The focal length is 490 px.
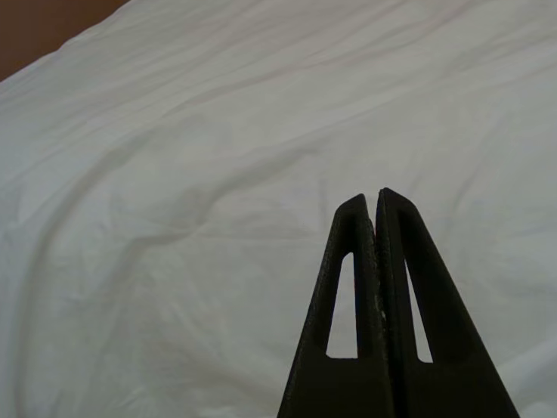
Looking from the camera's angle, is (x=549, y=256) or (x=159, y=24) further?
(x=159, y=24)

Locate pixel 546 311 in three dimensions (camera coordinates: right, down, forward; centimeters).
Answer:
(19.4, 7.4, 33.1)

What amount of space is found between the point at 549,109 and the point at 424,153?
11.0cm

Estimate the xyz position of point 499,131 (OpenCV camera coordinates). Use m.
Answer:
(0.181, -0.064, 0.385)

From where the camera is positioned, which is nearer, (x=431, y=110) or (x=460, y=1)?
(x=431, y=110)

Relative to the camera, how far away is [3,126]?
1.868ft

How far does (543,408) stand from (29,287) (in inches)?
16.78

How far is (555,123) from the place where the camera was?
37.5 cm

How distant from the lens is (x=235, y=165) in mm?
426

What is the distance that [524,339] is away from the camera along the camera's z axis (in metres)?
0.33

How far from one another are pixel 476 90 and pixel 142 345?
0.37 metres

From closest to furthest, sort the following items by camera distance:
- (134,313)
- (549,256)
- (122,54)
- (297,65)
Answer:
(549,256) < (134,313) < (297,65) < (122,54)

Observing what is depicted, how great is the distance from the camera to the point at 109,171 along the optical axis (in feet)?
1.52

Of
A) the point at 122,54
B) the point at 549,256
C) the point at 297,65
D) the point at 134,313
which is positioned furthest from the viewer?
the point at 122,54

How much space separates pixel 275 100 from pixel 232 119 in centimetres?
4.5

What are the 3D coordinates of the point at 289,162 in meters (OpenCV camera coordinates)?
(0.011, -0.039, 0.417)

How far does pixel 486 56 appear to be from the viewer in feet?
1.54

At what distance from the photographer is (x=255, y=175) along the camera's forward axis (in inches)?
16.44

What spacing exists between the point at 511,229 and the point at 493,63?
180mm

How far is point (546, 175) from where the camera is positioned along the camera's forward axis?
0.36 metres

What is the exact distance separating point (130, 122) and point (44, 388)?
0.27 meters

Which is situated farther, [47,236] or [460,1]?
[460,1]

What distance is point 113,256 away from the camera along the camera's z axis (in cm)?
43.3
